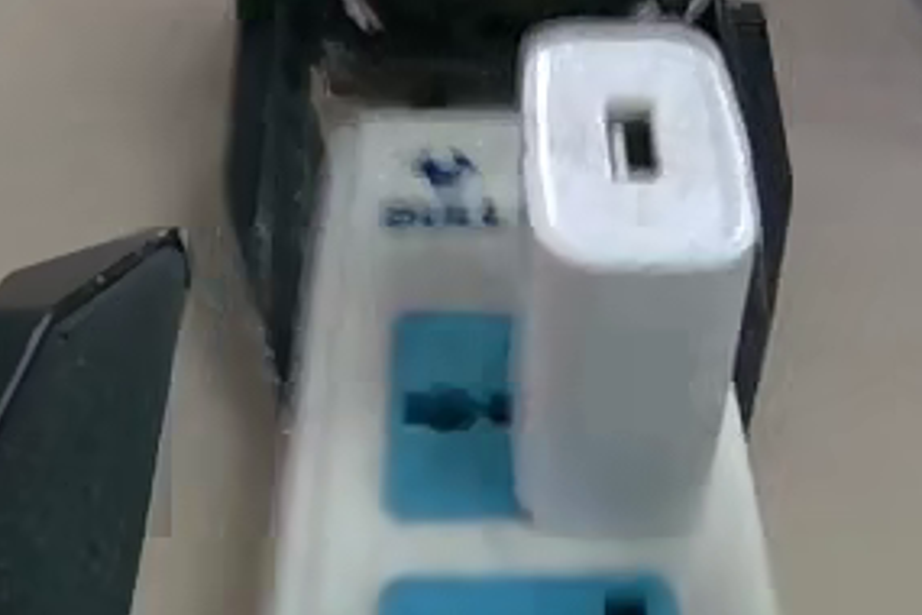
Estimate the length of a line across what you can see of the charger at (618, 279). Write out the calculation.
Physical span ≈ 2.2 cm
Edge pixels: (523, 278), (749, 281)
Apparent span = √((749 - 523)² + (281 - 278)²) = 226 px
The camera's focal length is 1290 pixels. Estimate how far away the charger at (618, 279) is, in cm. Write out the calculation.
Depth = focal length · physical span / apparent span = 1290 · 2.2 / 226 = 12.6 cm
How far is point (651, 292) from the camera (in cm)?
12.4
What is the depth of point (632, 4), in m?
0.22
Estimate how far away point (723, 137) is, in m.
0.13
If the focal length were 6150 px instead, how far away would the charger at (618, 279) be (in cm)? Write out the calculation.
Depth = focal length · physical span / apparent span = 6150 · 2.2 / 226 = 59.9 cm
